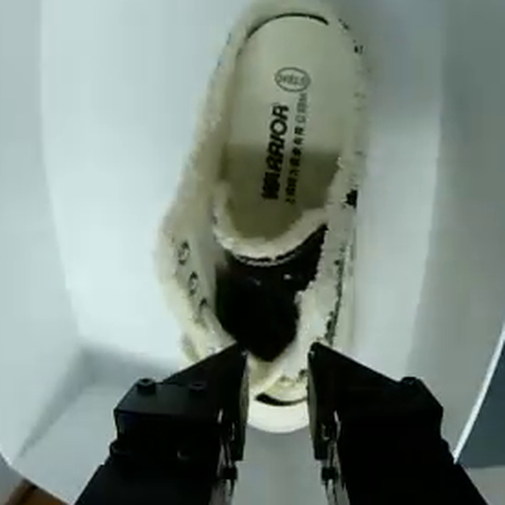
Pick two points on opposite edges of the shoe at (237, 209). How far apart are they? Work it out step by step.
Actual size ≈ 7.3 cm
Endpoints: (173, 204), (353, 219)
Apparent size = √((353 − 173)² + (219 − 204)²) = 181 px
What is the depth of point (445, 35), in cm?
17.8
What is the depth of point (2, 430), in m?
0.210
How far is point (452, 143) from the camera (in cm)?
16.6
